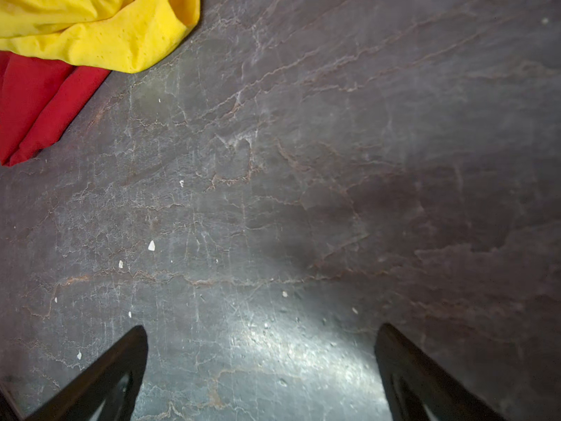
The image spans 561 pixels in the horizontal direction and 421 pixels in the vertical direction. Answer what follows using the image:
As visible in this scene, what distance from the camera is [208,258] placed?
0.166 meters

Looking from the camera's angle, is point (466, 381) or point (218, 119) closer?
point (466, 381)

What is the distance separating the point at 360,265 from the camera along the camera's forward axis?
0.406 ft

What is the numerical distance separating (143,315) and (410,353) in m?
0.197

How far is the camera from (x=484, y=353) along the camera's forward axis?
0.103 m

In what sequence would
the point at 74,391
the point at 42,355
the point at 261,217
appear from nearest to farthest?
the point at 74,391 → the point at 261,217 → the point at 42,355

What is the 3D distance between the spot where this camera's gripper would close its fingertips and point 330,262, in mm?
55

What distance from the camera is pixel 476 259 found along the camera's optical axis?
0.346 feet

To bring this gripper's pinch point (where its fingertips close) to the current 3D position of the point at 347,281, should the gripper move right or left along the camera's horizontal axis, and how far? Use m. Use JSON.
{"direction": "right", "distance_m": 0.044}

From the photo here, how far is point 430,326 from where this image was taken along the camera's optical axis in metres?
0.110

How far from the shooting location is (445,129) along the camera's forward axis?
11.2 centimetres

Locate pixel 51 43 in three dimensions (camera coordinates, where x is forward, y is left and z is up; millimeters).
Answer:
(215, 233, 158)

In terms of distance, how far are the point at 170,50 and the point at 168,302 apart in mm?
197

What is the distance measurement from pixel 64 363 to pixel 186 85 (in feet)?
1.020

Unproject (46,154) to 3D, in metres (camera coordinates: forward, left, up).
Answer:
(0.306, 0.335, 0.075)

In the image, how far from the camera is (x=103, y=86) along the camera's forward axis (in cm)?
24.6

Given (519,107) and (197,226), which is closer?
(519,107)

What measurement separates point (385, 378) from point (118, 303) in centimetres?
22.5

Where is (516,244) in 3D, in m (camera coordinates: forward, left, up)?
(0.101, -0.091, -0.012)

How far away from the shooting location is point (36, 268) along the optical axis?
294 millimetres

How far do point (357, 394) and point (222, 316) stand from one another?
0.285 feet

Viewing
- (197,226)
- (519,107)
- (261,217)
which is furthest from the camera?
(197,226)

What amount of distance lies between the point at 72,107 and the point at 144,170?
16.7 centimetres

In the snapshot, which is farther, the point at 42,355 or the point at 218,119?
the point at 42,355

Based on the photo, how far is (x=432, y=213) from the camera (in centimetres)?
11.2

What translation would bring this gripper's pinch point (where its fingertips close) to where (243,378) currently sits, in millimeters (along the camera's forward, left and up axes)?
(53, 13, -49)

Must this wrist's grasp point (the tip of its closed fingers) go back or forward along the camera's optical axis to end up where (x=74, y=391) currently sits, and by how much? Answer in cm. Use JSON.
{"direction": "back", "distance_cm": 3.4}
